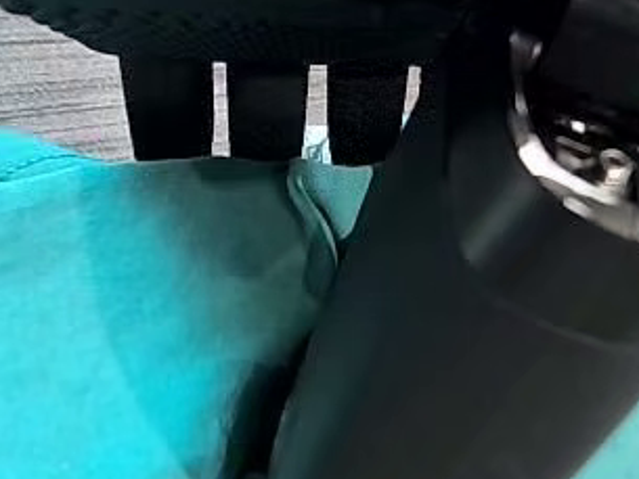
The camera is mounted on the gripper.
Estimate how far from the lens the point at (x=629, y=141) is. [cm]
6.6 cm
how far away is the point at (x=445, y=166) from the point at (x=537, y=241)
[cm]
1.2 cm
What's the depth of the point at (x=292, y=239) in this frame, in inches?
4.3 in
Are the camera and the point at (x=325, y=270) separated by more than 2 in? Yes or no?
yes
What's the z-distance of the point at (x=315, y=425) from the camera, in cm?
9.0 cm
